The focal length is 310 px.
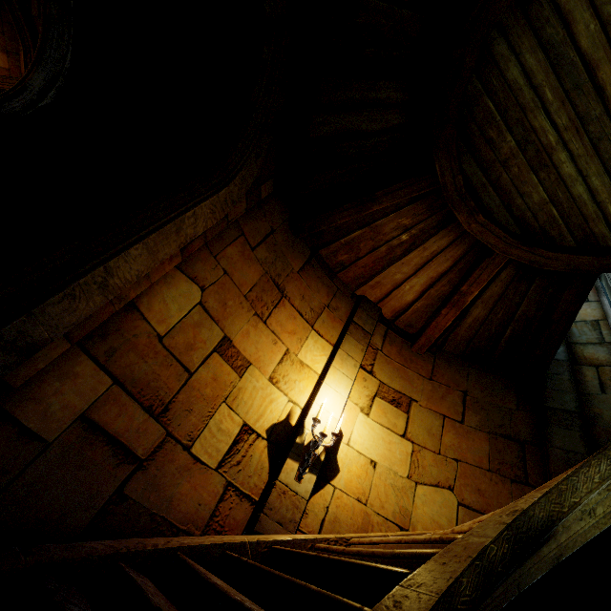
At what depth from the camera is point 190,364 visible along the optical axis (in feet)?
11.8

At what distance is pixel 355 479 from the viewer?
4246 mm

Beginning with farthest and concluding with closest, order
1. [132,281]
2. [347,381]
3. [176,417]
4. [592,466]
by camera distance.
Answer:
[347,381], [176,417], [132,281], [592,466]

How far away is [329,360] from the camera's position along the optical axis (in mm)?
5047

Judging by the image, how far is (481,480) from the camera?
14.7 feet

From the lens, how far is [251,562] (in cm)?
248

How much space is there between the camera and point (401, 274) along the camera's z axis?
5531 mm

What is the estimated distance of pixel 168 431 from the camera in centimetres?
326

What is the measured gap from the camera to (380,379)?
5387mm

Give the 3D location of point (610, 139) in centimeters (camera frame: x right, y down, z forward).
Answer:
(317, -172, 318)

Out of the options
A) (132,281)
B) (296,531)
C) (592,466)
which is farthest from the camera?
(296,531)

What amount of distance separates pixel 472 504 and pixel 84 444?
481cm

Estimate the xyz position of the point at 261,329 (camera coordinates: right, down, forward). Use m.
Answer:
(-0.65, 0.36, 4.49)

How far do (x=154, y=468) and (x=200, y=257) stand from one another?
238 cm

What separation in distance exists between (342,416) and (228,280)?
249 cm

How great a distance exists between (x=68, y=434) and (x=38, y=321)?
105 centimetres

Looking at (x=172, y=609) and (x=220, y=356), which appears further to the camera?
(x=220, y=356)

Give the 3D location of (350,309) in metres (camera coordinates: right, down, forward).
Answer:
(0.88, 0.08, 5.96)

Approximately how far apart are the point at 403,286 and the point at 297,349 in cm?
237

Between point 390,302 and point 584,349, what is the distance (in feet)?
12.3

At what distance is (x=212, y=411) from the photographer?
366cm

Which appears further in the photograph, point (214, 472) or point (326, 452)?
point (326, 452)

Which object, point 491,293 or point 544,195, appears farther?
point 491,293
